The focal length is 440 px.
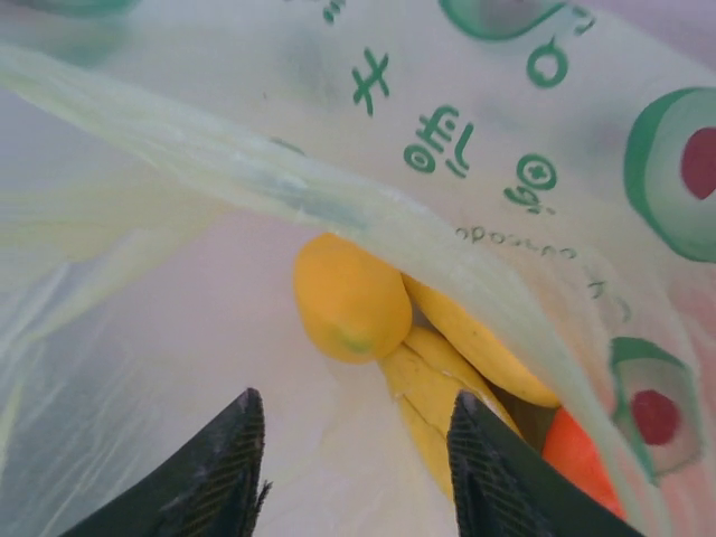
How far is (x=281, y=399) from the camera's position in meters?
0.317

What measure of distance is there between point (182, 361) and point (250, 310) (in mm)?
62

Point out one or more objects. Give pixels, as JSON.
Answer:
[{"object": "orange-yellow ball", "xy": [348, 298]}]

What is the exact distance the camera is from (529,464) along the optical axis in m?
0.067

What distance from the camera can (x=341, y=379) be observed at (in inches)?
11.85

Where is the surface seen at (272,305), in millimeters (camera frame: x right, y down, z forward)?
(-65, 31, 345)

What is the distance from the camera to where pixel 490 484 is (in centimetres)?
7.3

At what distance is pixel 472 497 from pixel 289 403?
0.248 m

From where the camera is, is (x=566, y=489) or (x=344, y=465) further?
(x=344, y=465)

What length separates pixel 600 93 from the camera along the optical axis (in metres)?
0.171

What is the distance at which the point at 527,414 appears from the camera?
0.755 ft

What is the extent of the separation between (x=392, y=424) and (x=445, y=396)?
55 mm

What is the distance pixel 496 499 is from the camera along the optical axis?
7.1cm

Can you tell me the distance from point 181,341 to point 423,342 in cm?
18.8

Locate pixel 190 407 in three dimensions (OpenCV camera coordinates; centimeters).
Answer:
(-12.2, 10.5, 32.5)

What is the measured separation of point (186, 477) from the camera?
65 millimetres

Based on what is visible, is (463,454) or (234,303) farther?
(234,303)

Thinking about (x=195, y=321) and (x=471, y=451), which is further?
(x=195, y=321)
